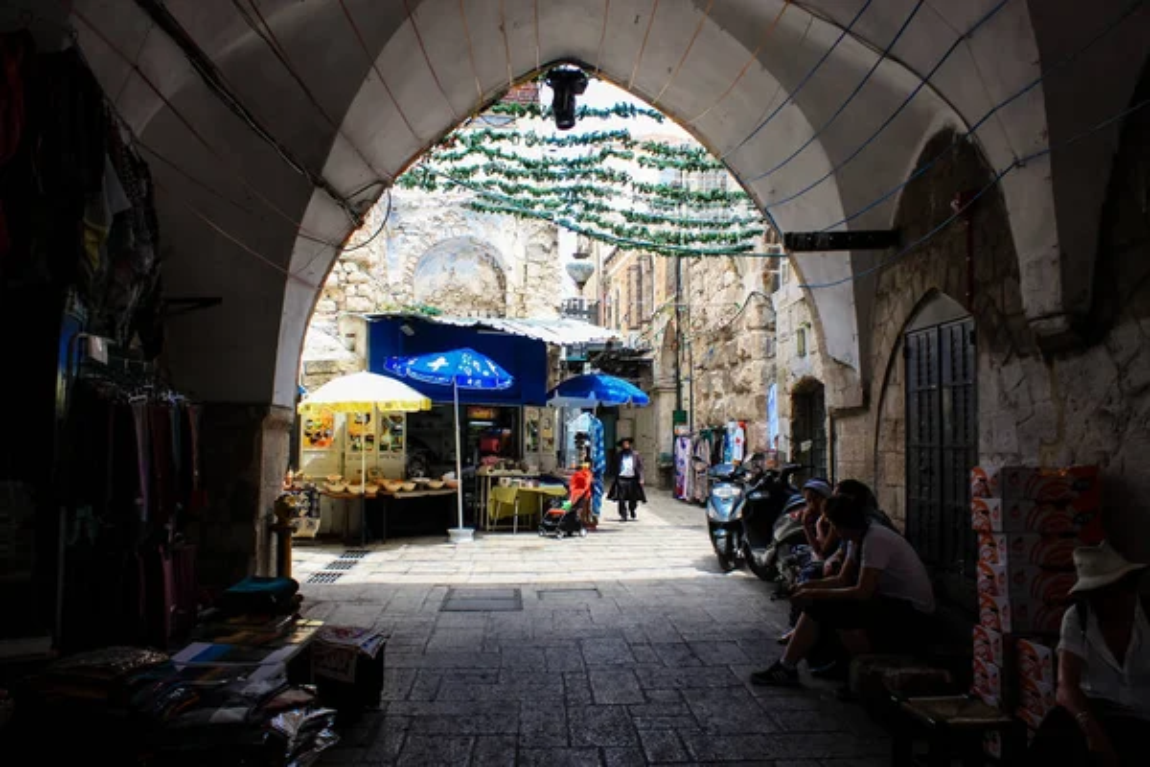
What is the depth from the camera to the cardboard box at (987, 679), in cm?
359.8
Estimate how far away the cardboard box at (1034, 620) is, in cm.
343.2
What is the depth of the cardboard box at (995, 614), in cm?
353.3
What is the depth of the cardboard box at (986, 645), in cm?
358.6
